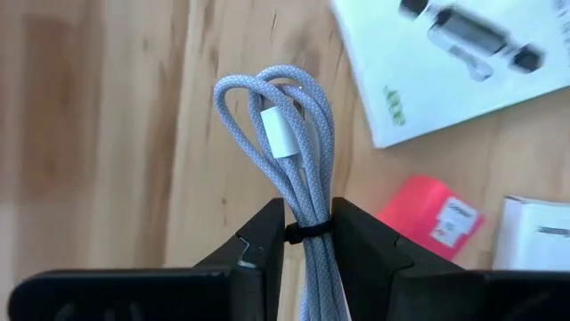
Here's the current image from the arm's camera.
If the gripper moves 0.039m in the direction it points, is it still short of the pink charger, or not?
No.

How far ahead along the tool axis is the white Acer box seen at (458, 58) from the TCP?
Around 0.055m forward.

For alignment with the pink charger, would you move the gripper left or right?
Easy: right.

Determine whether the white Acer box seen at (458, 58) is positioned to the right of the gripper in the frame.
Yes.

